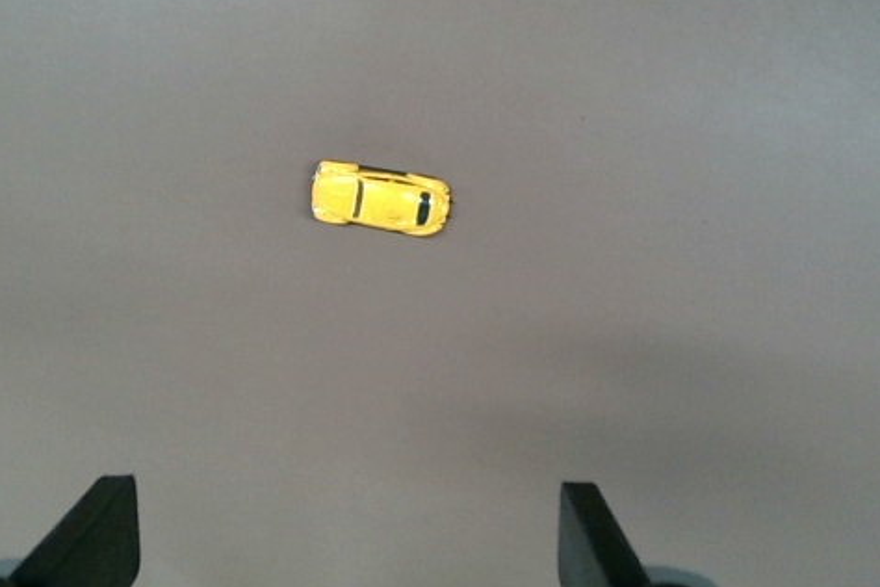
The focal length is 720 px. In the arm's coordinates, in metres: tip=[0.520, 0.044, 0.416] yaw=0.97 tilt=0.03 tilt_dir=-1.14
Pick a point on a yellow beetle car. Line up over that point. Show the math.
Yellow beetle car: pixel (349, 194)
Where the gripper would land: (392, 233)
Error right in the picture ≈ -0.031 m
Error up in the picture ≈ 0.035 m
Picture right, in the arm's axes = (cos(yaw), sin(yaw)) = (cos(0.97), sin(0.97)) = (0.565, 0.825)
Picture up, in the arm's axes = (-sin(yaw), cos(yaw)) = (-0.825, 0.565)
Move = error right · picture right + error up · picture up = -0.031 · (0.565, 0.825) + 0.035 · (-0.825, 0.565) = (-0.046, -0.006) m
New position = tip + move = (0.520, 0.044) + (-0.046, -0.006) = (0.474, 0.038) m
Length of the move = √((-0.046)² + (-0.006)²) = 0.046 m
Lined up to begin with (within 0.02 m)? 0.046 ≥ 0.02, so no
